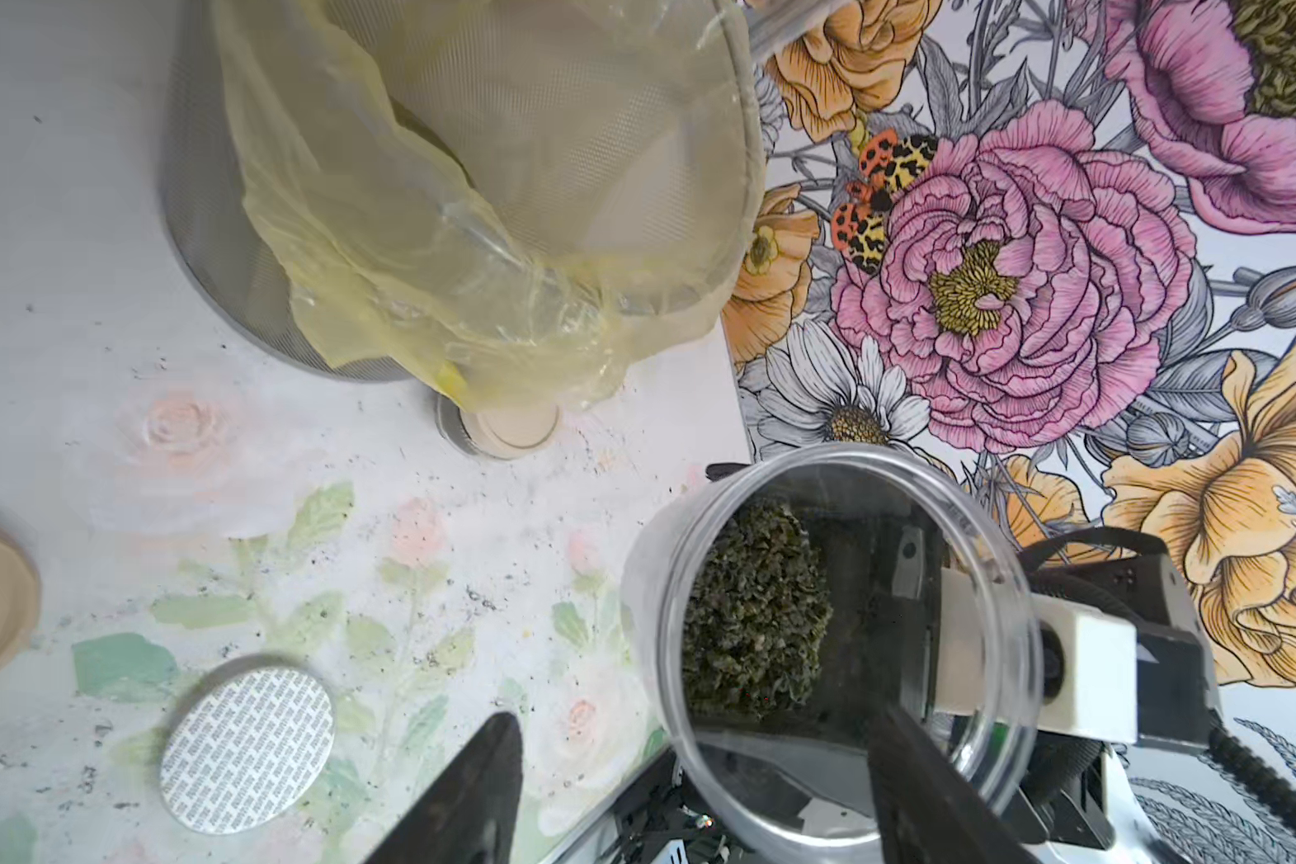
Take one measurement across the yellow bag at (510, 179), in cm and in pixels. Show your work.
Actual size ≈ 24.3 cm
Opposite edges: (243, 179), (761, 179)
Apparent size = 761 - 243 = 518 px
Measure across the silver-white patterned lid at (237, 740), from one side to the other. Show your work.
Actual size ≈ 8.0 cm
Opposite edges: (199, 701), (296, 799)
Apparent size = √((296 - 199)² + (799 - 701)²) = 138 px
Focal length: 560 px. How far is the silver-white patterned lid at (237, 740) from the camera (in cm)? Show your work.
Distance = focal length · actual size / apparent size = 560 · 8.0 / 138 = 32.5 cm
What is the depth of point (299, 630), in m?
0.36
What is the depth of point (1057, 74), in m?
0.56
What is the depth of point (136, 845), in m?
0.29
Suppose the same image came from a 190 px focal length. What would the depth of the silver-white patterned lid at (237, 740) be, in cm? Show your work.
Distance = focal length · actual size / apparent size = 190 · 8.0 / 138 = 11.0 cm
